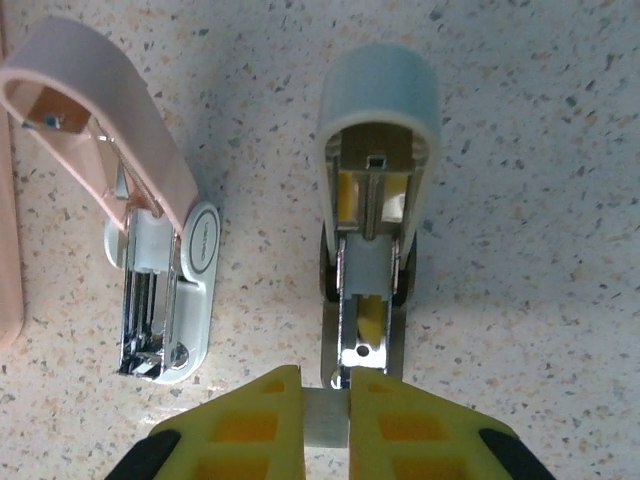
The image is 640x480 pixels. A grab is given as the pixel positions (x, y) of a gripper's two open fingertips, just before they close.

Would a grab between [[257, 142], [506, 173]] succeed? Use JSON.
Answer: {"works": true}

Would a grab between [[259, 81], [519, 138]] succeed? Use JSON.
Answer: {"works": true}

